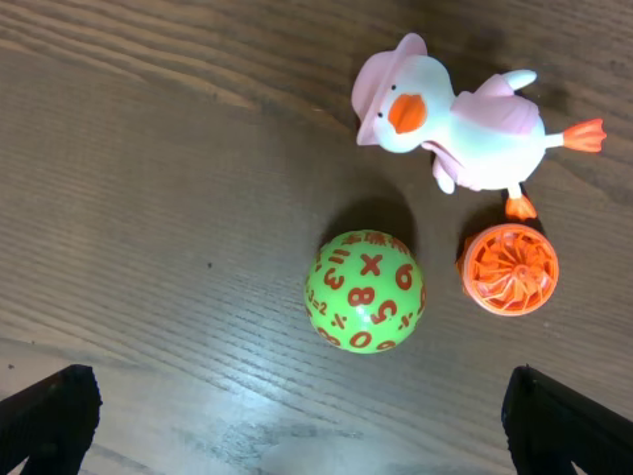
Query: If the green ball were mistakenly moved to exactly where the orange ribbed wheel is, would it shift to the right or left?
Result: right
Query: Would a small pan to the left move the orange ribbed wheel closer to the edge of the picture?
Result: yes
